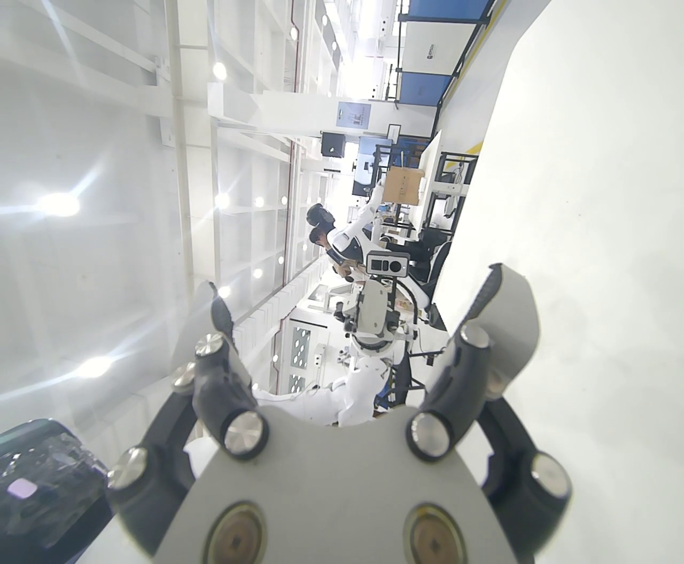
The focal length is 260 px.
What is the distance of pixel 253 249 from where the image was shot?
5050mm

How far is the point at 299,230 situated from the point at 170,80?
3.567 meters

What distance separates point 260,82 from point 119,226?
148.27 inches

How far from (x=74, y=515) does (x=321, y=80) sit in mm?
6731

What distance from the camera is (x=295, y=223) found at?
5.947m

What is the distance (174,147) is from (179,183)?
52.4cm

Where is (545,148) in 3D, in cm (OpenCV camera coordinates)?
(25.3, -15.4, 30.8)

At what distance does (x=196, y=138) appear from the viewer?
11.583 ft

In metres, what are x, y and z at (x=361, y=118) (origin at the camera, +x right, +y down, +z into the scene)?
(0.282, -2.833, 4.509)

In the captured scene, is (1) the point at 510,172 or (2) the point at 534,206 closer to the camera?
(2) the point at 534,206

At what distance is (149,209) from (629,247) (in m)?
4.432

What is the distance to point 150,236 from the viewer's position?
3405mm

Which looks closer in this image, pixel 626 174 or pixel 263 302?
pixel 626 174

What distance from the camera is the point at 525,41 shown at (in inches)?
17.03

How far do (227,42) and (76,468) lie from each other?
564.6cm

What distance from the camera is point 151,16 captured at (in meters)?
3.055

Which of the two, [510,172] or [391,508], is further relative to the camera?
[510,172]

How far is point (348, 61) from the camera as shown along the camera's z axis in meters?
4.829

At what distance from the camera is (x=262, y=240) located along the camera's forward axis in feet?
17.428

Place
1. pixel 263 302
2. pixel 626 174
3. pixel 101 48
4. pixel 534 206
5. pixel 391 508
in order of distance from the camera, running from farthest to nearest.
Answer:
pixel 263 302, pixel 101 48, pixel 534 206, pixel 626 174, pixel 391 508

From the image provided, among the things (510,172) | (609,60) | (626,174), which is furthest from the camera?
(510,172)

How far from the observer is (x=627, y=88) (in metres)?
0.205

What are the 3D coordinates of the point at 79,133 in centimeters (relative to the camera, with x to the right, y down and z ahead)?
(-295.7, -150.6, 259.4)
